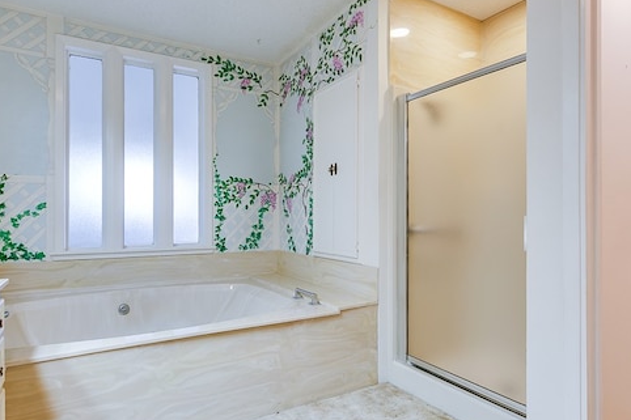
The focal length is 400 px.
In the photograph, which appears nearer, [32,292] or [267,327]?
[267,327]

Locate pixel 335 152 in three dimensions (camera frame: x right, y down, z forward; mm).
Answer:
(134, -394, 2717)

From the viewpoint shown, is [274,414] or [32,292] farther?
[32,292]

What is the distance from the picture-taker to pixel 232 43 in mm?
3027

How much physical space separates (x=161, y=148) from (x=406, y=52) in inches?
72.8

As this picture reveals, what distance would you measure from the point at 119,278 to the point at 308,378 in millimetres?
1560

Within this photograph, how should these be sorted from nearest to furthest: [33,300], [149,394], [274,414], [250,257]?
1. [149,394]
2. [274,414]
3. [33,300]
4. [250,257]

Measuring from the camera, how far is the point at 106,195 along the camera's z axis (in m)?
2.73

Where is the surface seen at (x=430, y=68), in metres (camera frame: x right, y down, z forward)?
(0.72, -0.89, 2.52)

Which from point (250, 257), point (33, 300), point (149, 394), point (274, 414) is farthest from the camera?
point (250, 257)

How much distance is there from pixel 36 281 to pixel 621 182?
320cm

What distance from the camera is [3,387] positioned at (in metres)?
1.37

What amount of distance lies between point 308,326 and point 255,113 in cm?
195

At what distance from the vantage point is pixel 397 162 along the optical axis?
7.79 ft

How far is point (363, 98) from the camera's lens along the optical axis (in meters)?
2.48

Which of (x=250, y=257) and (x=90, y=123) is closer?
(x=90, y=123)

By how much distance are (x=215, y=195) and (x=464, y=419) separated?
2.24 meters

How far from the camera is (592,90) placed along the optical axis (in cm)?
137

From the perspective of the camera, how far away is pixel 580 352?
1349 mm

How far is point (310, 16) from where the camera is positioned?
2.70 m

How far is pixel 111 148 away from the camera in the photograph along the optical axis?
2732mm

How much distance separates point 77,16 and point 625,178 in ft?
10.5

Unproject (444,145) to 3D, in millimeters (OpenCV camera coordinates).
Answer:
(671, -335, 2100)
